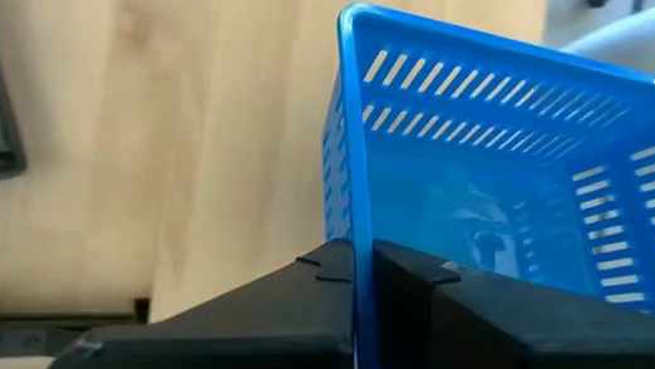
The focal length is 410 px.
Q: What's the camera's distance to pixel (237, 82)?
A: 30cm
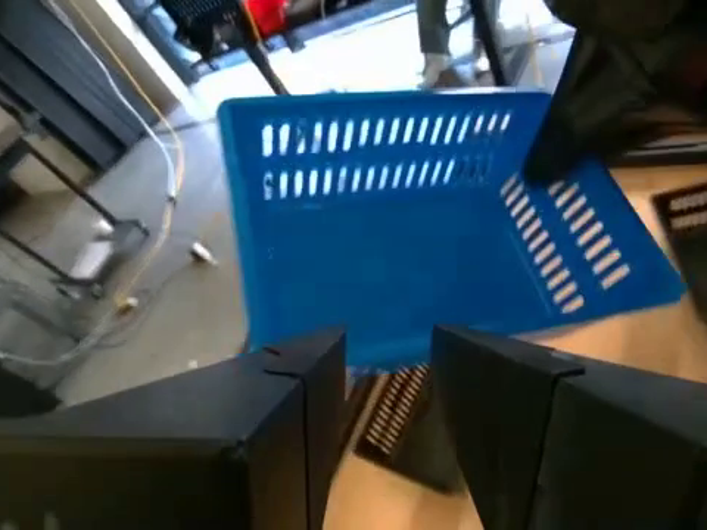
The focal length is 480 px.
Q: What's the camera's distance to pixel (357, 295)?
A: 25cm
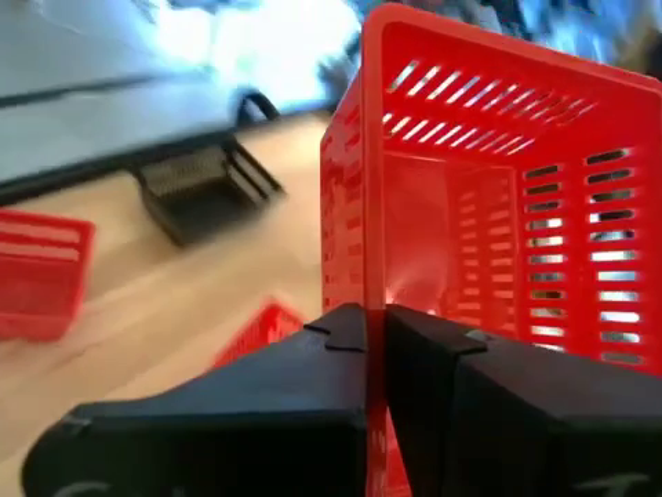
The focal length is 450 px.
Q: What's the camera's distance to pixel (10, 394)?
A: 37cm
